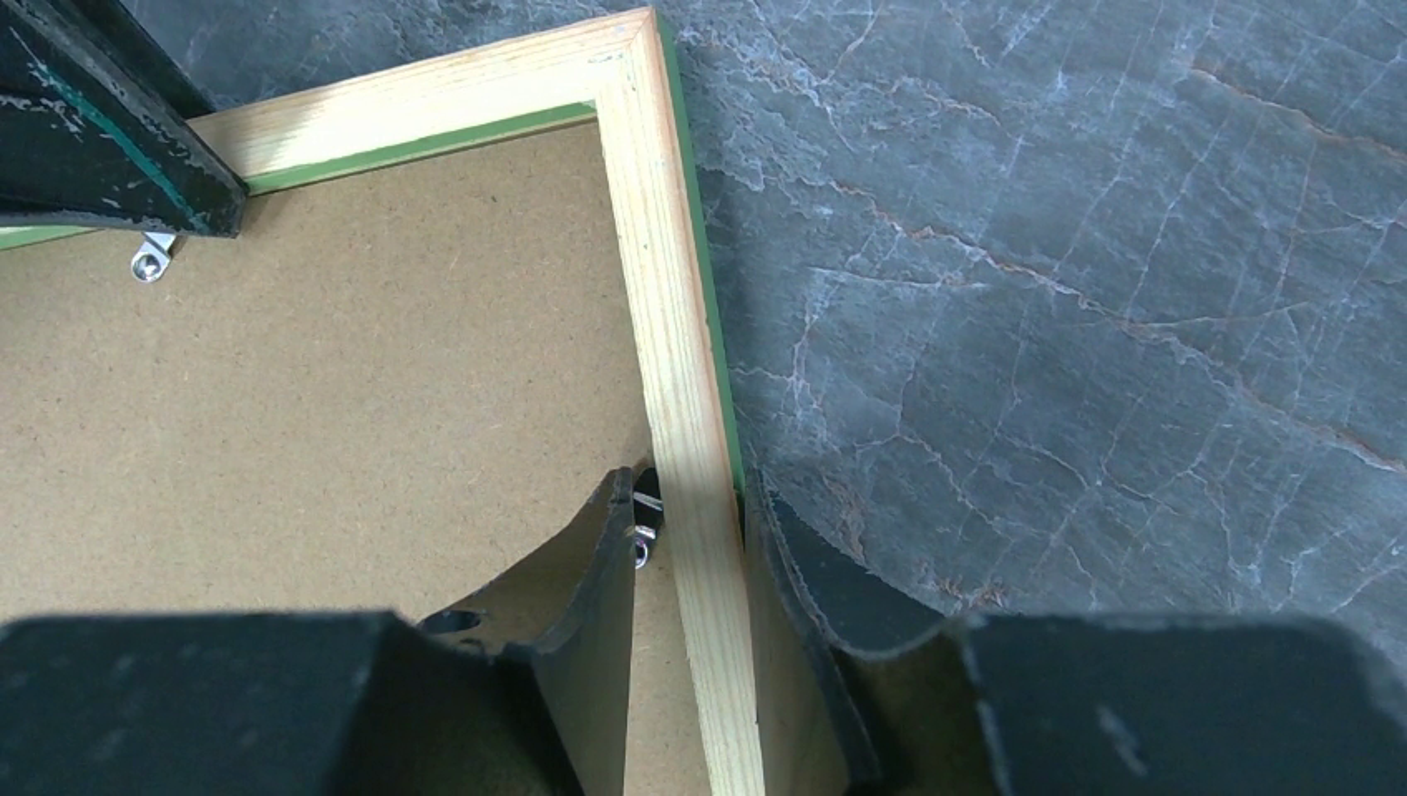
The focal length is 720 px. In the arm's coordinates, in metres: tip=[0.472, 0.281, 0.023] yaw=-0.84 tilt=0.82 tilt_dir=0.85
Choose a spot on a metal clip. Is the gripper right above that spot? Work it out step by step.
Metal clip: at (153, 256)
Going straight down, the gripper lands at: (694, 482)
Gap right in the picture ~ -0.128 m
Gap up in the picture ~ 0.049 m
Picture right, in the arm's axes = (cos(yaw), sin(yaw)) = (cos(-0.84), sin(-0.84)) = (0.667, -0.745)
Picture up, in the arm's axes = (-sin(yaw), cos(yaw)) = (0.745, 0.667)
Move = gap right * picture right + gap up * picture up = -0.128 * (0.667, -0.745) + 0.049 * (0.745, 0.667) = (-0.049, 0.128) m
Target = tip + move = (0.472, 0.281) + (-0.049, 0.128) = (0.423, 0.409) m
Distance to move = sqrt((-0.049)**2 + 0.128**2) = 0.137 m
Lined up (within 0.02 m)? 0.137 >= 0.02, so no
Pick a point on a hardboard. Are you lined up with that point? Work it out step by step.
Hardboard: at (319, 422)
Going straight down, the gripper lands at: (694, 482)
Gap right in the picture ~ -0.087 m
Gap up in the picture ~ 0.011 m
Picture right, in the arm's axes = (cos(yaw), sin(yaw)) = (cos(-0.84), sin(-0.84)) = (0.667, -0.745)
Picture up, in the arm's axes = (-sin(yaw), cos(yaw)) = (0.745, 0.667)
Move = gap right * picture right + gap up * picture up = -0.087 * (0.667, -0.745) + 0.011 * (0.745, 0.667) = (-0.050, 0.072) m
Target = tip + move = (0.472, 0.281) + (-0.050, 0.072) = (0.422, 0.353) m
Distance to move = sqrt((-0.050)**2 + 0.072**2) = 0.088 m
Lined up (within 0.02 m)? 0.088 >= 0.02, so no
